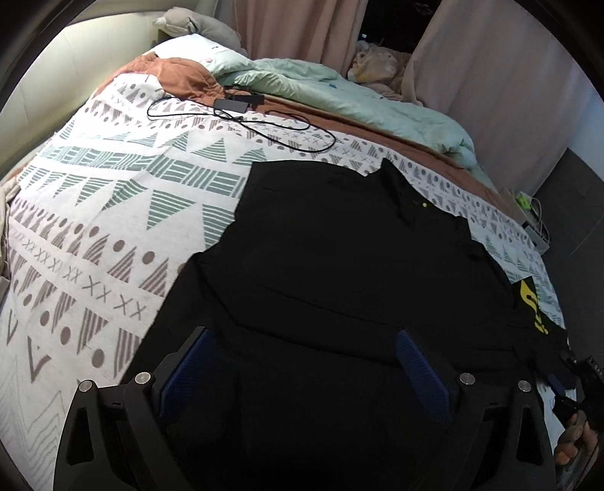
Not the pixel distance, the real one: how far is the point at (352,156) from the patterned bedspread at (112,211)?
44.0 cm.
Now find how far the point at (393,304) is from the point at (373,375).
8.1 cm.
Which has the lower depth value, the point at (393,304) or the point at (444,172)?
The point at (393,304).
